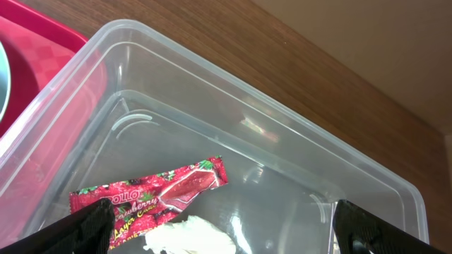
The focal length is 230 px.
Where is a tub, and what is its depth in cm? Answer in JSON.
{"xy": [283, 121], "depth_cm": 18.7}
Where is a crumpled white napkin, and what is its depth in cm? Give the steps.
Pixel: (188, 236)
Opposite edges: (145, 234), (227, 234)
Span in the image = 227 - 145 = 82 px
Real span: about 7.0 cm
Depth = focal length * real span / span in the image = 230 * 7.0 / 82 = 19.6 cm
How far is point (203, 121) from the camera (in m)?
0.243
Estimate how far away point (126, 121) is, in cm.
22.1
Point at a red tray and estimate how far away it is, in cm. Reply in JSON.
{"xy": [42, 49], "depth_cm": 20.7}
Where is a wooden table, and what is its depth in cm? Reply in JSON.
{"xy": [296, 65], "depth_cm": 36.0}
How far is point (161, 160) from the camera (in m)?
0.226
